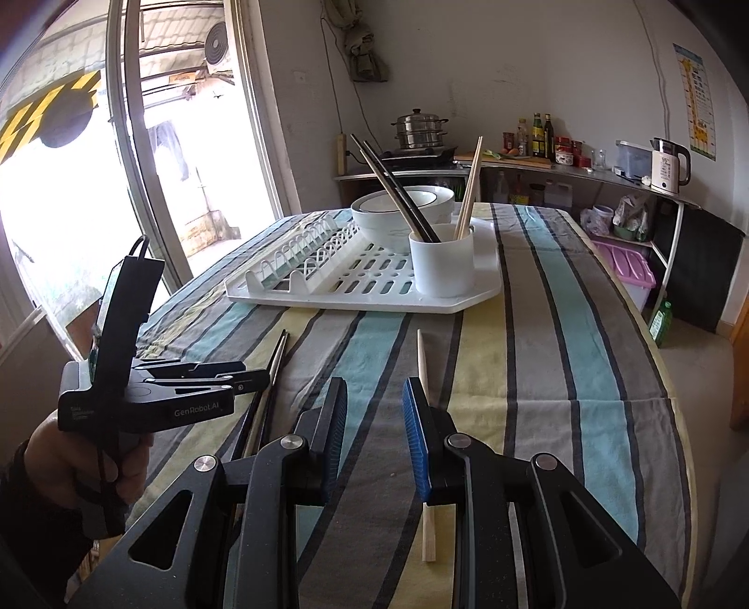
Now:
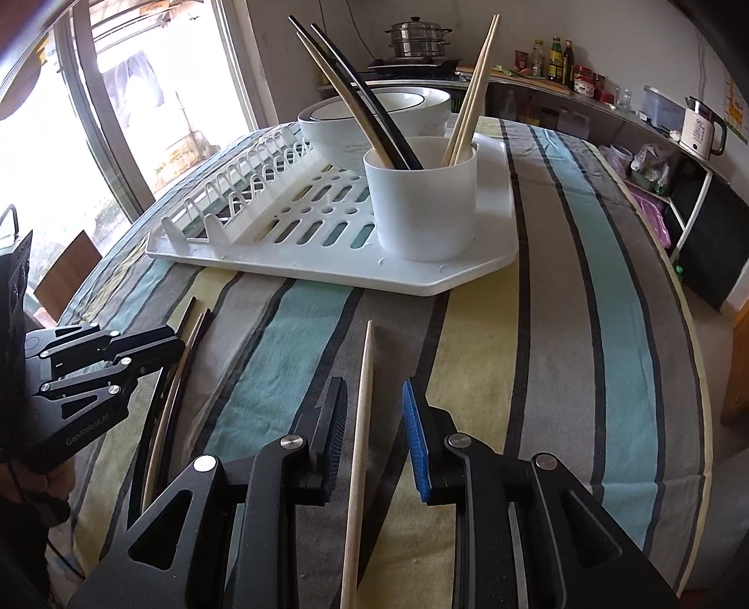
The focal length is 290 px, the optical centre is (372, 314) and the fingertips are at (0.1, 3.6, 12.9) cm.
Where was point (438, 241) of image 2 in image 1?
[454, 285]
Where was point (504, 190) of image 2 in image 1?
[492, 255]
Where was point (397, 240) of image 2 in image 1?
[429, 285]
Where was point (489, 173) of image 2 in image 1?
[482, 246]
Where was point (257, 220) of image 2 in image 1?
[326, 280]
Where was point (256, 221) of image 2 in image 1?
[325, 280]
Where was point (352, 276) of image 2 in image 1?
[405, 305]
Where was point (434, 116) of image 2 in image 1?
[445, 209]
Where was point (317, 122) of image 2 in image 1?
[365, 213]
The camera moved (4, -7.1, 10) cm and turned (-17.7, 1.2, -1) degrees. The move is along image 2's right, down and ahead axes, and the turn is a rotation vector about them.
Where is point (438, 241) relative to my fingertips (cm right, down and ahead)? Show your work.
In image 1: (454, 285)
Lens distortion: small
Corrected for the turn = (454, 285) rotated by (17.7, -1.2, 1) degrees = (455, 190)
Parallax in y = 190 - 241 = -51 px
Pixels from centre = 190 - 314 = -124 px
Depth = (focal length * move down - pixels from centre * move ahead) / parallax = (290 * (-7.1) - (-124) * 10) / (-51) = (-2059 - (-1240)) / (-51) = -819 / (-51) = 16.1 cm
Right of the camera: about 3.8 cm
Down from the camera: about -4.2 cm
From the fingertips = (right, down, depth) - fingertips = (3.8, -4.2, 16.1) - (0.1, 3.6, 12.9) = (3.7, -7.8, 3.2) cm
If I closed now, would that point be between the fingertips? no
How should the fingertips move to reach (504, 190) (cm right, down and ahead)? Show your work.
In image 1: (492, 255)
Lens distortion: too large to triangulate
Depth by eye: about 20.8 cm
Right of the camera: about 11.1 cm
Down from the camera: about -10.4 cm
From the fingertips = (right, down, depth) - fingertips = (11.1, -10.4, 20.8) - (0.1, 3.6, 12.9) = (11.0, -14.0, 7.9) cm
If I closed now, would that point be between the fingertips? no
